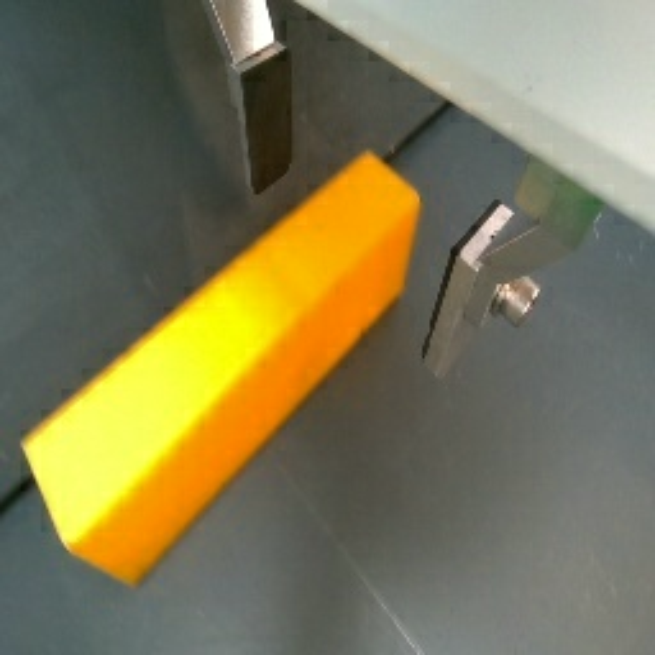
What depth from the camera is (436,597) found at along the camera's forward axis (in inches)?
5.77

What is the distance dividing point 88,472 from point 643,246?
0.917 feet

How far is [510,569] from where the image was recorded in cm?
15.1

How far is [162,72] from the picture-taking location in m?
0.17

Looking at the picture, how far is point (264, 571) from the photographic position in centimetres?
14.9

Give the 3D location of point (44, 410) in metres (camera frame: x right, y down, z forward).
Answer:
(-0.109, 0.024, 0.157)

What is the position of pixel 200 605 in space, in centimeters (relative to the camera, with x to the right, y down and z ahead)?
(-4.3, 7.5, 14.4)

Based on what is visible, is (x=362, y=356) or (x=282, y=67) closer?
(x=282, y=67)

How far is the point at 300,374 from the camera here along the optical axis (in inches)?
6.41

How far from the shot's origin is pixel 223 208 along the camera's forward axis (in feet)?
0.62

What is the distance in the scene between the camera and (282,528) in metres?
0.16

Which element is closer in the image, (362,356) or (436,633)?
(436,633)

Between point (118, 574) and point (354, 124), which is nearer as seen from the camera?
point (118, 574)

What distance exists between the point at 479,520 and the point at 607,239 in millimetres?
154

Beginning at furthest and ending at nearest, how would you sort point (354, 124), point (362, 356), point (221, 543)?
1. point (354, 124)
2. point (362, 356)
3. point (221, 543)

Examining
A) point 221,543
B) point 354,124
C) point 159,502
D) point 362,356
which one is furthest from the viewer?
point 354,124

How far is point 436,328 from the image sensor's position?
0.427 ft

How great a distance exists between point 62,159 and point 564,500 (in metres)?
0.22

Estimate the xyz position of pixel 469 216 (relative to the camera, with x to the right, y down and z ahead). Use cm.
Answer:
(8.6, -5.0, 23.0)

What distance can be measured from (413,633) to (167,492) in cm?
9.3

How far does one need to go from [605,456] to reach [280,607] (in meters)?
0.14

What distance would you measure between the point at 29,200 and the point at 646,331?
0.28m

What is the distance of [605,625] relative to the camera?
14.3 cm
